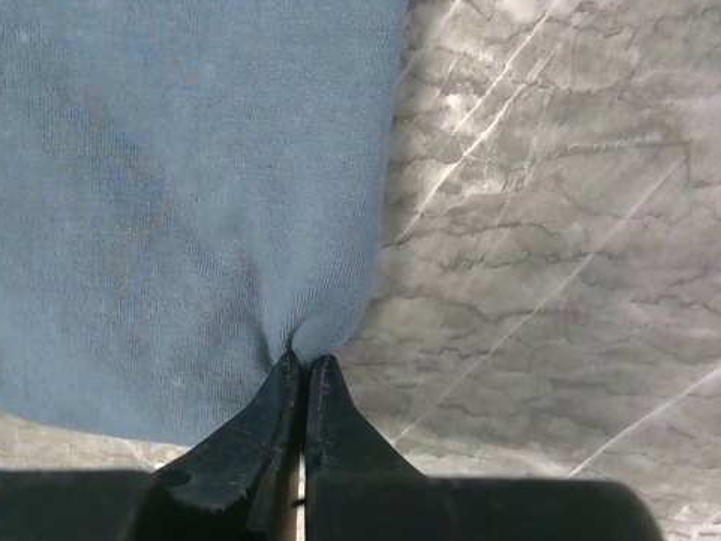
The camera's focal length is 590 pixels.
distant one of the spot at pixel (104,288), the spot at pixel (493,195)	the spot at pixel (104,288)
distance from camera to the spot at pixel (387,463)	8.0 centimeters
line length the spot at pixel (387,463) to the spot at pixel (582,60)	8.0 centimeters
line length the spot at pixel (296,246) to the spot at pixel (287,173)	1.6 centimeters
